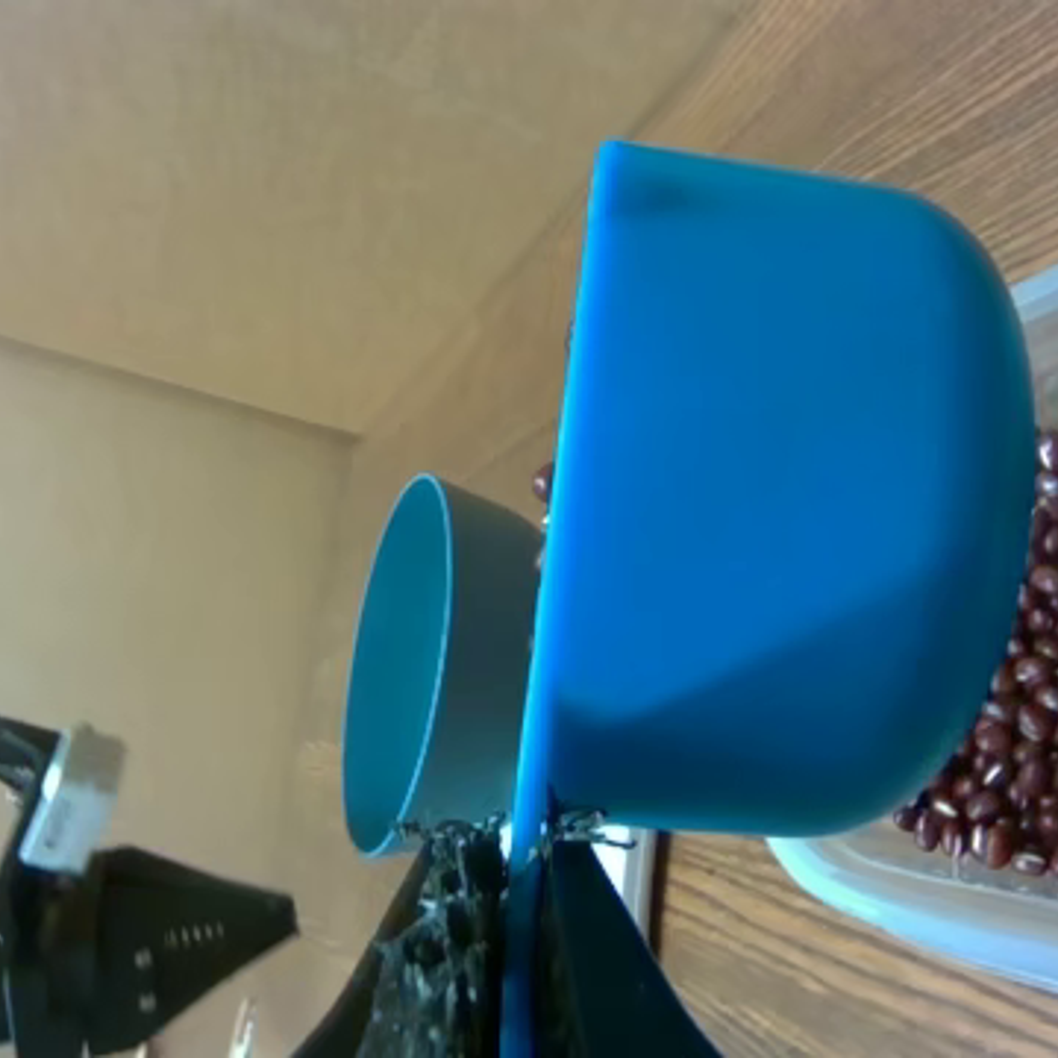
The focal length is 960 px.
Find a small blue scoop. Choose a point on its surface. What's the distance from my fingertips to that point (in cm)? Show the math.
Where the fingertips would meet: at (531, 875), depth: about 9.5 cm
Small blue scoop: at (797, 465), depth: about 9.3 cm
Ahead = object depth - fingertip depth = 9.3 - 9.5 = -0.2 cm
Right of the fingertips: about 2.6 cm
Down from the fingertips: about -4.1 cm
Straight-line distance = sqrt(ahead^2 + right^2 + down^2) = sqrt((-0.2)^2 + 2.6^2 + (-4.1)^2) = 4.9 cm
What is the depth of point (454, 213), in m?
0.709
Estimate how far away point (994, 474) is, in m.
0.094
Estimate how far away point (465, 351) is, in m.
0.826
